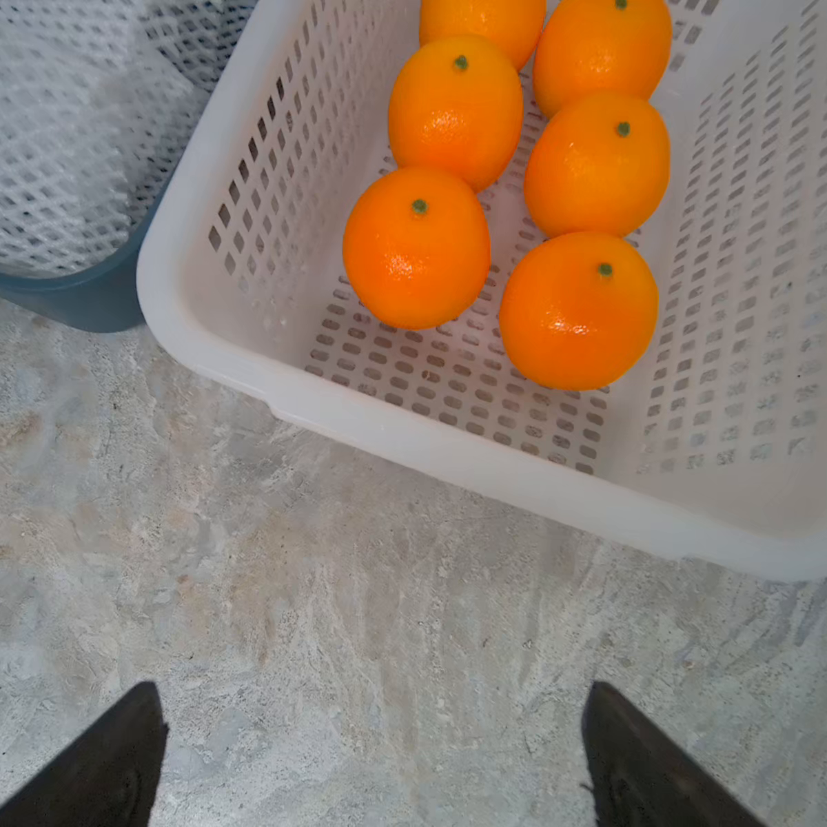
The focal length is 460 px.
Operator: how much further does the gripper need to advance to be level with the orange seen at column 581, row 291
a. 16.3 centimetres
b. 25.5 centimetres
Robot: a
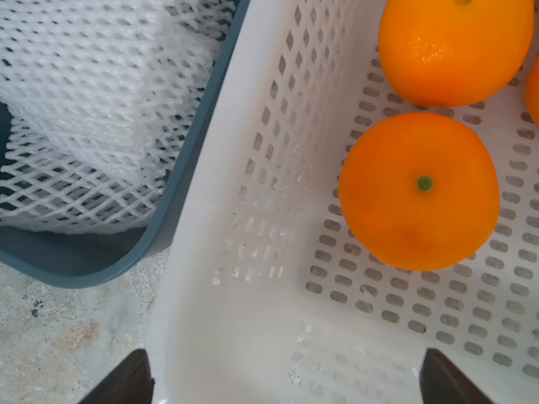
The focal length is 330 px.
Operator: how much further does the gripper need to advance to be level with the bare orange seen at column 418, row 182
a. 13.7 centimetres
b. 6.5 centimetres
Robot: b
